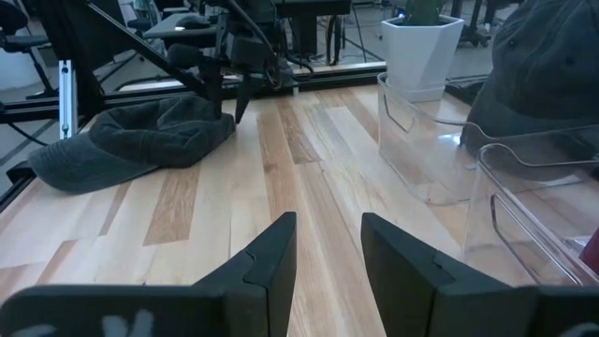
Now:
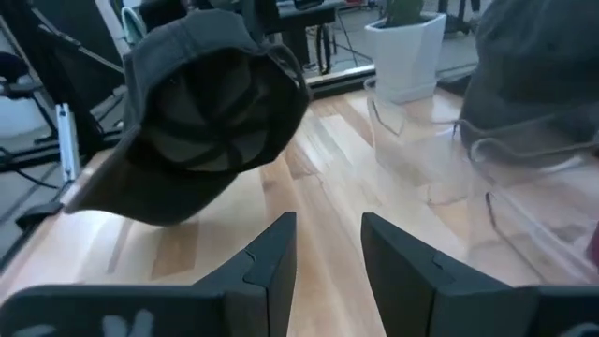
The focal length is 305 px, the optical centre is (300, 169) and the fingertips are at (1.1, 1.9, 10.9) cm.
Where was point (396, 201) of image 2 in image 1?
[396, 197]
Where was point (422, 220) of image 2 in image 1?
[420, 218]
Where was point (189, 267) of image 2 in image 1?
[184, 237]
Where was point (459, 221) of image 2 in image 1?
[456, 222]
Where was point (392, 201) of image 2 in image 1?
[392, 197]
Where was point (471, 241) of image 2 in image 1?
[469, 241]
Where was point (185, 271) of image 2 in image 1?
[180, 241]
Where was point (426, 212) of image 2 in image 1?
[424, 210]
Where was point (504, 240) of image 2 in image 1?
[504, 243]
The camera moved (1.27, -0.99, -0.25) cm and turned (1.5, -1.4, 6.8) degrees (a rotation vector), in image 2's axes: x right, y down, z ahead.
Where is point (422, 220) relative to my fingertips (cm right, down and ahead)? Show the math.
In image 1: (420, 218)
Lens distortion: small
Corrected for the turn = (420, 218) rotated by (-1.5, 1.4, -6.8) degrees = (435, 212)
Disparity in x = 435 - 422 = 13 px
Pixels from centre = 435 - 300 = 135 px
Depth = (focal length · move right - pixels from centre · move ahead) / disparity = (305 · 1.27 - 135 · (-0.25)) / 13 = (387.35 - (-33.75)) / 13 = 421.1 / 13 = 32.4 cm
Right of the camera = (x - centre x) · depth / focal length = (422 - 300) · 32.4 / 305 = 13.0 cm
Down from the camera = (y - centre y) · depth / focal length = (220 - 169) · 32.4 / 305 = 5.4 cm
From the fingertips = (right, down, depth) - fingertips = (13.0, 5.4, 32.4) - (1.1, 1.9, 10.9) = (11.9, 3.5, 21.5) cm
Would closing now pinch that exact spot? no
